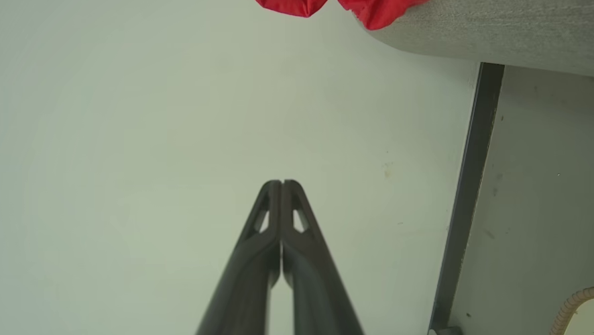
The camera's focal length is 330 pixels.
the depth at the spot at (11, 253)? Round it. Reply in plain English.
The spot at (11, 253) sits about 60 cm away.
Camera distance of the spot at (76, 284)? Round it. Reply in plain English.
Its depth is about 65 cm.
How far into the scene is the spot at (531, 149), counting from the camera? Round it. Reply in plain English.
Around 58 cm.
In this picture, how far from the camera is the spot at (130, 193)? Round it. Reply in plain English.
Close to 60 cm.
